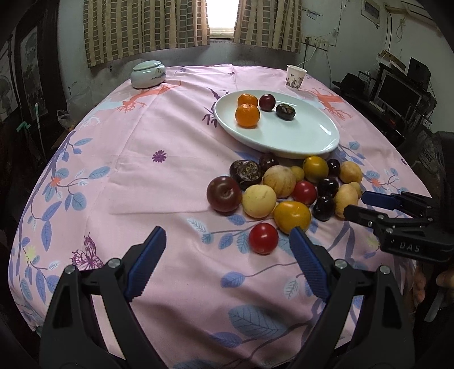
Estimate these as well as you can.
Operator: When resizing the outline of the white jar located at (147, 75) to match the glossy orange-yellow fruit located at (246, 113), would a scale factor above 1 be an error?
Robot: yes
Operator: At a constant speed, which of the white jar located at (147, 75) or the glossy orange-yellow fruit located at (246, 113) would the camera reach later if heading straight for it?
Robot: the white jar
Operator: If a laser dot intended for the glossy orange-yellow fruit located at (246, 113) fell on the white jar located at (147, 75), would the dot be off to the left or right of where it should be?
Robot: left
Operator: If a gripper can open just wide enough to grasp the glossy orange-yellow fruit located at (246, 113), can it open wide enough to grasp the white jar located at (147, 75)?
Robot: no
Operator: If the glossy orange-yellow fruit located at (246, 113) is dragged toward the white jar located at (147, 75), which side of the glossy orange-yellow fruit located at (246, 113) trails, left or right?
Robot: right
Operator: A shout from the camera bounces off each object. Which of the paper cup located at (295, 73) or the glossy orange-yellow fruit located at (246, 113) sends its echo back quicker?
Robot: the glossy orange-yellow fruit
